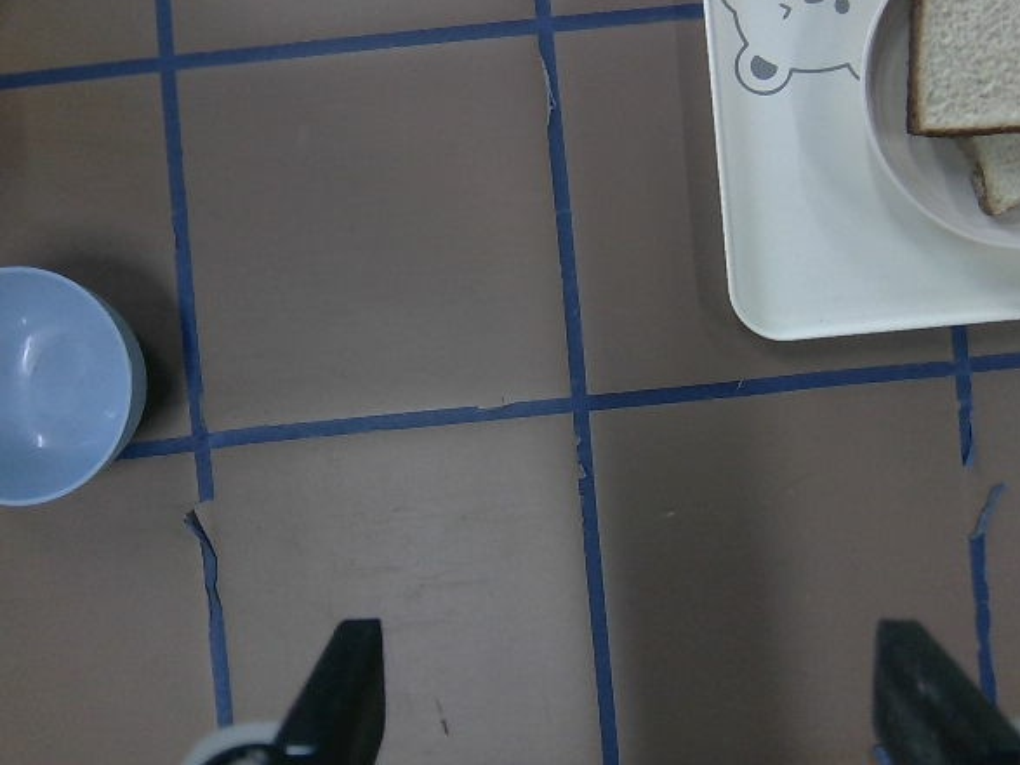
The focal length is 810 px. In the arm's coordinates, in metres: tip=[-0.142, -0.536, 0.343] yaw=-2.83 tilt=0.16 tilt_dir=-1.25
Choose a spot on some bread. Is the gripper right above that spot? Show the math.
Bread: at (1017, 166)
Spot straight below the gripper: (587, 465)
Gap right in the image ≈ 0.261 m
Gap up in the image ≈ 0.178 m
Image right, in the arm's axes = (cos(yaw), sin(yaw)) = (cos(-2.83), sin(-2.83)) = (-0.952, -0.307)
Image up, in the arm's axes = (-sin(yaw), cos(yaw)) = (0.307, -0.952)
Move = gap right × image right + gap up × image up = 0.261 × (-0.952, -0.307) + 0.178 × (0.307, -0.952) = (-0.194, -0.250) m
New position = tip + move = (-0.142, -0.536) + (-0.194, -0.250) = (-0.336, -0.786) m
Length of the move = √((-0.194)² + (-0.250)²) = 0.316 m
Lined up (within 0.02 m)? 0.316 ≥ 0.02, so no
